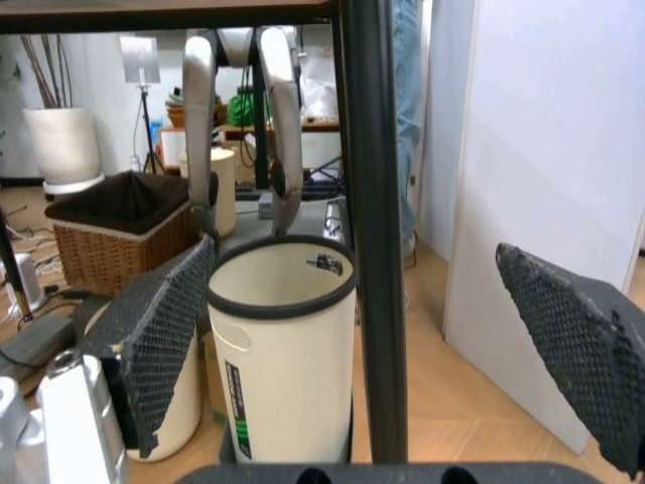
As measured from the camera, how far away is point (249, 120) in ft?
7.581

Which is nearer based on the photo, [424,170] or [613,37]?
[613,37]

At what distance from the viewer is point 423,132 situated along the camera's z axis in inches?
62.11

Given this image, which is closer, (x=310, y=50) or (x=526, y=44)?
(x=526, y=44)

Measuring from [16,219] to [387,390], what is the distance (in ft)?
9.192

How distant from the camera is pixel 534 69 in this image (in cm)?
70.8

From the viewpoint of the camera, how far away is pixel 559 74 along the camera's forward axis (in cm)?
66.9

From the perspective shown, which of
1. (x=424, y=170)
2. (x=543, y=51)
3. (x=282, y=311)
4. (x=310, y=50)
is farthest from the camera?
(x=310, y=50)

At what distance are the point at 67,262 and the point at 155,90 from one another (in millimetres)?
1850

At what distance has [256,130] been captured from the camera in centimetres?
188.6

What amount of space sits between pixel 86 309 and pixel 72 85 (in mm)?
2237

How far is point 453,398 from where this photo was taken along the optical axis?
2.906 feet

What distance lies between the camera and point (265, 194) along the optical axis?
1.763 metres

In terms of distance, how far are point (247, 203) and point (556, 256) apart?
157.7cm

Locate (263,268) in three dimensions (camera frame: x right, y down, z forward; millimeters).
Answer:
(-99, 30, 574)

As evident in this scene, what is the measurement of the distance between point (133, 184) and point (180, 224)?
33.5cm

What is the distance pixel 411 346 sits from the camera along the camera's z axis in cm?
106.5

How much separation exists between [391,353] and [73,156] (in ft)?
9.269

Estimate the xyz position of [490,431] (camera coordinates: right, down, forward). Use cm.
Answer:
(42.2, 34.4, 80.3)

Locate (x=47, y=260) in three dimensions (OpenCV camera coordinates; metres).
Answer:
(-1.379, 0.057, 1.637)

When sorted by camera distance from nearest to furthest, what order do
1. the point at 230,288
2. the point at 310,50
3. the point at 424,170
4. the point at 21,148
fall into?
the point at 230,288 < the point at 424,170 < the point at 310,50 < the point at 21,148

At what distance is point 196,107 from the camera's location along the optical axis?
1.005 m

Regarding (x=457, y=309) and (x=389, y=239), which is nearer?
(x=389, y=239)
